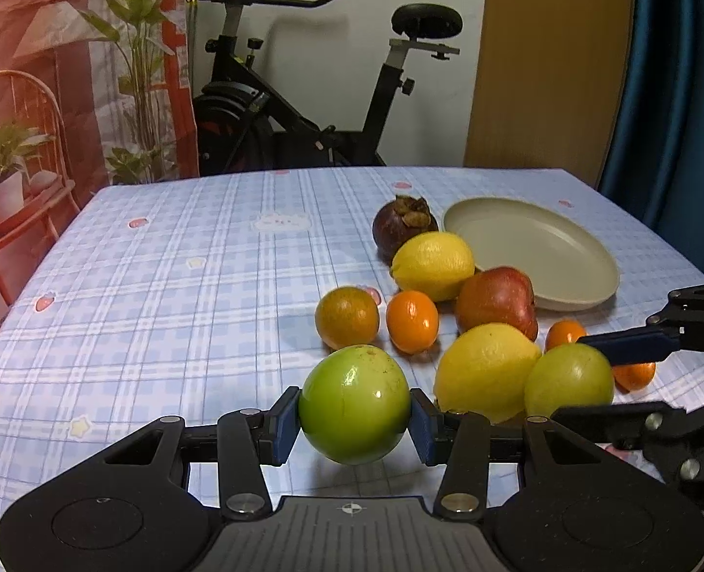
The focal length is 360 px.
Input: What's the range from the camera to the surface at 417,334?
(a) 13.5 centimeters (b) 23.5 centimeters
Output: b
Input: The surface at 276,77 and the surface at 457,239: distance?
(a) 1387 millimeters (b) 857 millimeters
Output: a
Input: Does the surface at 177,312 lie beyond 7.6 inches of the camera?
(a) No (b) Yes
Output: b
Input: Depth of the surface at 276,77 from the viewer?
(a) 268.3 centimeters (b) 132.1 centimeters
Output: b
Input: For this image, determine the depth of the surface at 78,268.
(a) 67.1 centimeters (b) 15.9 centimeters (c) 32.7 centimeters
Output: c
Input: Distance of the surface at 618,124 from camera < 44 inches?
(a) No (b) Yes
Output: b
